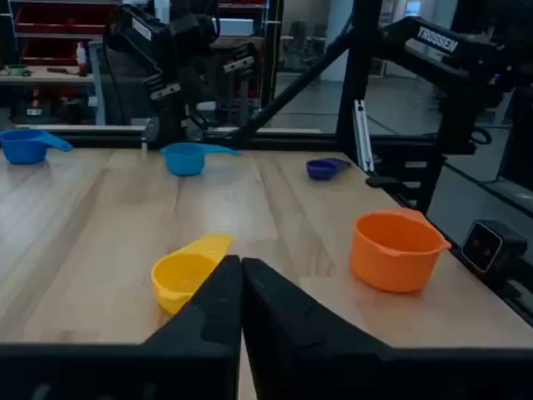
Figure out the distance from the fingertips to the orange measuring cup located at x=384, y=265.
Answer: About 29.6 cm from the orange measuring cup located at x=384, y=265.
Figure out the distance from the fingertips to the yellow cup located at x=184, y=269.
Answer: About 26.3 cm from the yellow cup located at x=184, y=269.
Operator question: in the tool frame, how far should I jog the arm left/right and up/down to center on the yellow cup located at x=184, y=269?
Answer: To center the yellow cup located at x=184, y=269 on the tool axis, the gripper moves 3.8 cm to the left and 12.4 cm down.
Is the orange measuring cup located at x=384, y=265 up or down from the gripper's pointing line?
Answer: In the end effector's frame, pointing straight at the orange measuring cup located at x=384, y=265 requires the gripper to move down.
